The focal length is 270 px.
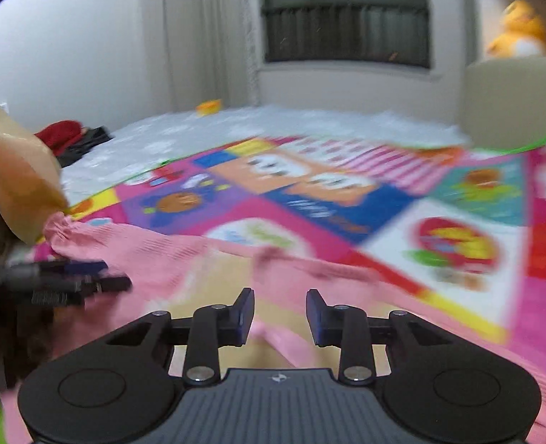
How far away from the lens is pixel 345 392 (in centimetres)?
4.8

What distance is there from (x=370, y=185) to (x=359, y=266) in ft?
0.685

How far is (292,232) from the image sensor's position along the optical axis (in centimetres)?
32.8

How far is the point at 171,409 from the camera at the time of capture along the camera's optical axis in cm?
4.3

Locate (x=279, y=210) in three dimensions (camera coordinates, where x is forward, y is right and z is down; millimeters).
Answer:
(376, 9, -16)

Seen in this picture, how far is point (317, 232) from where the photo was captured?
325 mm

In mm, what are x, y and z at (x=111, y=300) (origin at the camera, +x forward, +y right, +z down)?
(220, -161, 76)

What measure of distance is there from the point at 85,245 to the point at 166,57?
2021 millimetres

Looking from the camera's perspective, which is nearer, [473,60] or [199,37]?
[473,60]

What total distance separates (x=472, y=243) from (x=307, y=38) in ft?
7.221

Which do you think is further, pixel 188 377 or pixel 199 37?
pixel 199 37

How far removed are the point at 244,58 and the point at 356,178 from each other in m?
2.018

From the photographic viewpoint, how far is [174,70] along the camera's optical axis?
5.986 ft

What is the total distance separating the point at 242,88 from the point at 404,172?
2012mm

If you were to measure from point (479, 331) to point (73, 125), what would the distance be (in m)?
1.597

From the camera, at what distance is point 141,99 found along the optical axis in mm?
1638

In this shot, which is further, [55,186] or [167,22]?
[167,22]

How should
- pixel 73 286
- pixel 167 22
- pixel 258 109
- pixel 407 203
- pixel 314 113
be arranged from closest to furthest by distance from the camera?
pixel 73 286 → pixel 407 203 → pixel 314 113 → pixel 258 109 → pixel 167 22

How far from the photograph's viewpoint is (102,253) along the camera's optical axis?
0.989 ft

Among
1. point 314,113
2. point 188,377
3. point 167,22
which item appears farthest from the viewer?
point 167,22

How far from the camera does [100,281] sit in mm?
195

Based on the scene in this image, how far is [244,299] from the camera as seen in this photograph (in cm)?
11.1

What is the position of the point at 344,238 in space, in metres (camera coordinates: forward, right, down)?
(0.309, 0.086, 0.020)
